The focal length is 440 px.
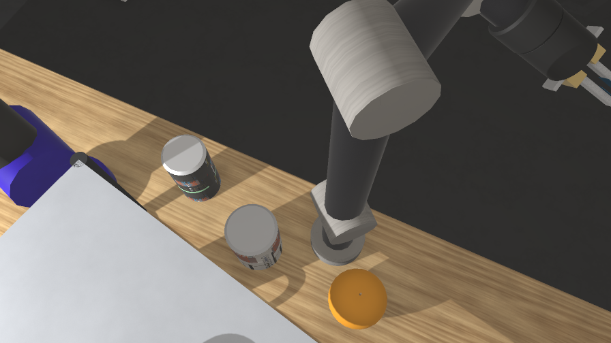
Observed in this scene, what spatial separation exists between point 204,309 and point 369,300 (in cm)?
23.7

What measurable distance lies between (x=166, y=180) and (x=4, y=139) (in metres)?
0.272

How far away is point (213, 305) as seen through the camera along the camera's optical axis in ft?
1.540

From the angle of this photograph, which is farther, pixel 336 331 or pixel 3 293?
pixel 336 331

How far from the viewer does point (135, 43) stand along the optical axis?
1.734 meters

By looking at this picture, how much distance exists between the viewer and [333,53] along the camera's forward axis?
0.926 ft

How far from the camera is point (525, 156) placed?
152.0cm

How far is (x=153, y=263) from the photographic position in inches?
19.20

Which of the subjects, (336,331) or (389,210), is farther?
(389,210)

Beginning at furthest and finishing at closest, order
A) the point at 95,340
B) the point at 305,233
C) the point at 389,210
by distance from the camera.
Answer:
the point at 389,210, the point at 305,233, the point at 95,340

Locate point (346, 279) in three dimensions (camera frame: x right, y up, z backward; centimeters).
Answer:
(5.8, -15.1, -61.9)

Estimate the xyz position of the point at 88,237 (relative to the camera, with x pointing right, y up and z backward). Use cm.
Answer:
(-24.5, -7.5, -50.0)

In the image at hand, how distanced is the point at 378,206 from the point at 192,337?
1061 mm

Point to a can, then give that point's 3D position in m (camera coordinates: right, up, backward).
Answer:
(254,236), at (-0.070, -0.089, -0.604)

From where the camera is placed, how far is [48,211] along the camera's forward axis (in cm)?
51.3

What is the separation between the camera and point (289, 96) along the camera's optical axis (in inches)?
64.10

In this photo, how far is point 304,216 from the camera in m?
0.729

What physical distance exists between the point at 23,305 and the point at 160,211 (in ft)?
0.925
